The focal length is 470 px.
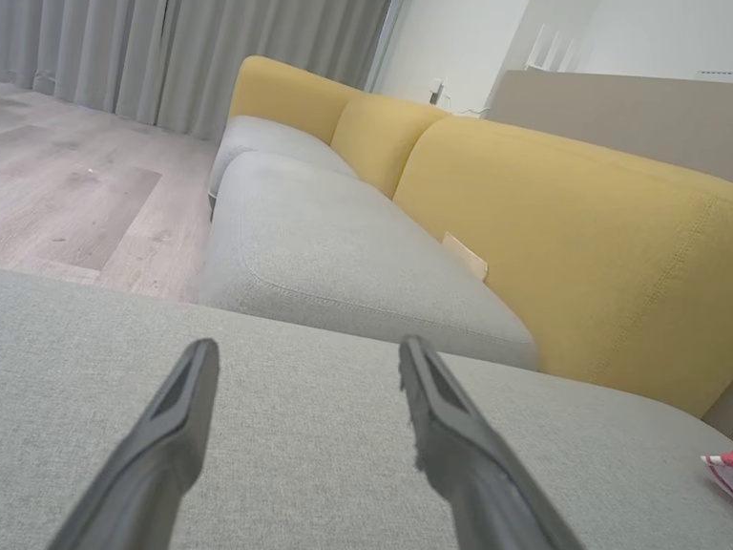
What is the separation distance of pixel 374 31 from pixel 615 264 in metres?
3.311

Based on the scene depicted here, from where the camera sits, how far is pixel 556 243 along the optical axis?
95.0cm

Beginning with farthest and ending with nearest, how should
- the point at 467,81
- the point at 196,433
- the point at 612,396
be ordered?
1. the point at 467,81
2. the point at 612,396
3. the point at 196,433

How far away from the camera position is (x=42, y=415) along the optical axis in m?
0.244

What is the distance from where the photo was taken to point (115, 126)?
2895 millimetres

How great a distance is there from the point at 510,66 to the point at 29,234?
1804 millimetres

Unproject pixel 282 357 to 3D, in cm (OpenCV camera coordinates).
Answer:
(-7.4, 7.3, 40.3)

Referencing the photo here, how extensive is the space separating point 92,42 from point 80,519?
3.903 metres

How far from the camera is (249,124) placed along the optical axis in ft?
7.657

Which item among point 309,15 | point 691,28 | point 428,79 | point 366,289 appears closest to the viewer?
point 366,289

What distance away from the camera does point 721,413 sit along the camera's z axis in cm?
89.1

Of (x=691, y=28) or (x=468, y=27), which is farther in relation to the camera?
(x=468, y=27)

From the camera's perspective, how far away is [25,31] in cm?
294.7

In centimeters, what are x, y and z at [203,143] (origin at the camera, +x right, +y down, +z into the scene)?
(-118.5, -95.8, 334.3)

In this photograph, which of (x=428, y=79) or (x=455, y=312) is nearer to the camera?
(x=455, y=312)

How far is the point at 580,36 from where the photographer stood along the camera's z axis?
6.391 ft

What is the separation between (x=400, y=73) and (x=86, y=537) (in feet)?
10.613

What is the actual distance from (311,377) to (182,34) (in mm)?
3587

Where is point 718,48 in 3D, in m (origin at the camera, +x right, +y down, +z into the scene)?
(0.963, -0.623, 1.413)

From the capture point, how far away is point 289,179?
120.3cm

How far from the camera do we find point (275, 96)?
9.014 feet

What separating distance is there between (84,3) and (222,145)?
7.015ft

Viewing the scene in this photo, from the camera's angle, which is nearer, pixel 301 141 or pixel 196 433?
pixel 196 433
